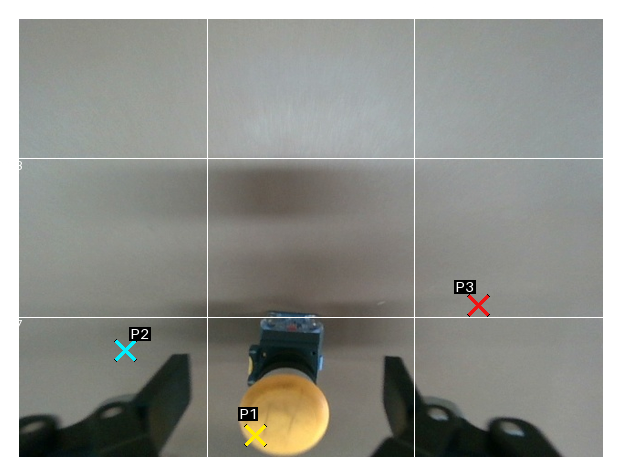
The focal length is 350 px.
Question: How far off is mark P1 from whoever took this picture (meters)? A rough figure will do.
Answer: around 0.15m

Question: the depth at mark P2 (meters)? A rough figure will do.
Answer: around 0.23m

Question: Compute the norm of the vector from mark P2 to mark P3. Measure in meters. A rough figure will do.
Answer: around 0.23m

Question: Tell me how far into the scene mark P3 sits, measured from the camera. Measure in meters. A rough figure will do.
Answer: around 0.23m

